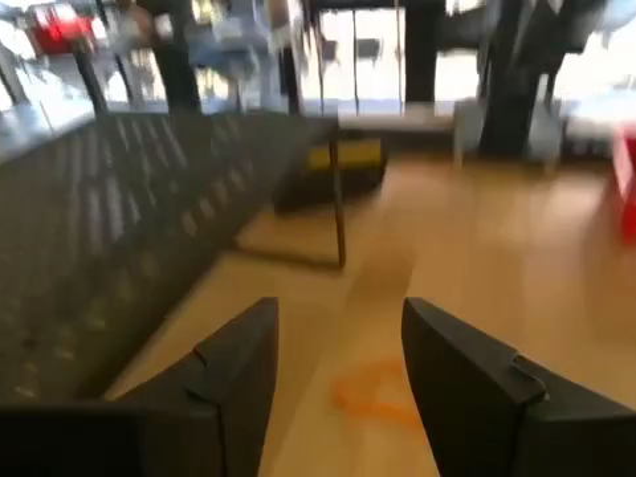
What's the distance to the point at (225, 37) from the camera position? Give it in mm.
Looking through the camera, the point at (225, 37) is about 1913 millimetres away.
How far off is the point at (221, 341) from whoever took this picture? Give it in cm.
In this image, the depth of the point at (221, 341) is roughly 7.7 centimetres.
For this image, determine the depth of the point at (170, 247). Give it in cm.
The point at (170, 247) sits 19.2 centimetres from the camera.
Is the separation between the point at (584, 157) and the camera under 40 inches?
Yes.
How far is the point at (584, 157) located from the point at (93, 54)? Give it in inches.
The point at (93, 54) lies at a distance from the point at (584, 157) of about 88.0 inches.
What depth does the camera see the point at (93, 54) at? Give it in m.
The distance from the camera to the point at (93, 54) is 2.052 metres.
